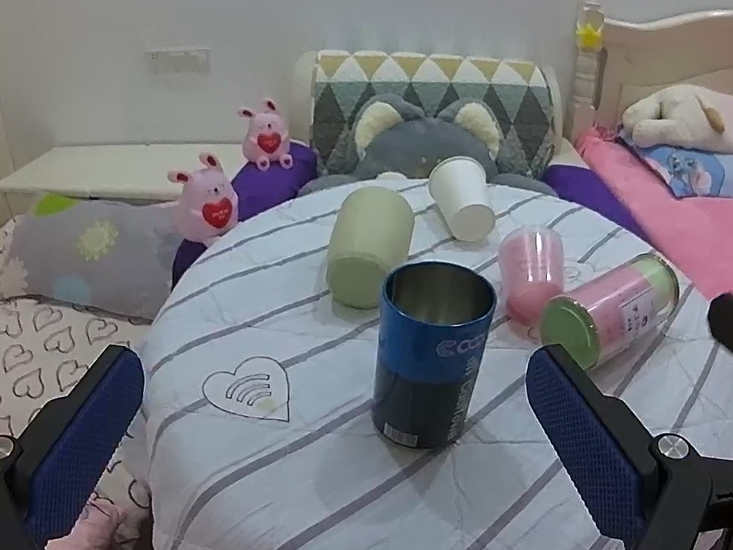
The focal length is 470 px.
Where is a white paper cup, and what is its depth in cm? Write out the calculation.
Location: (456, 183)
Edge pixels: (437, 205), (488, 194)
Apparent size = √((488 − 437)² + (205 − 194)²) = 52 px
Real size ≈ 5.9 cm
Distance from the camera = focal length × real size ÷ apparent size = 470 × 5.9 ÷ 52 = 53.3 cm
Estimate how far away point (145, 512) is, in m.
0.599
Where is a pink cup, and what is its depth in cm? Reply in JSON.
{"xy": [532, 251], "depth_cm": 38.0}
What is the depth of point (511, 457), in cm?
25.8
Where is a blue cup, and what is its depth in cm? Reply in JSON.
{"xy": [436, 309], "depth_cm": 28.2}
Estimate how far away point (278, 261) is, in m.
0.473
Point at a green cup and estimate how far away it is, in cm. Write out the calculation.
Location: (373, 227)
Edge pixels: (330, 237), (406, 256)
Apparent size = √((406 − 330)² + (256 − 237)²) = 78 px
Real size ≈ 7.0 cm
Distance from the camera = focal length × real size ÷ apparent size = 470 × 7.0 ÷ 78 = 42.2 cm
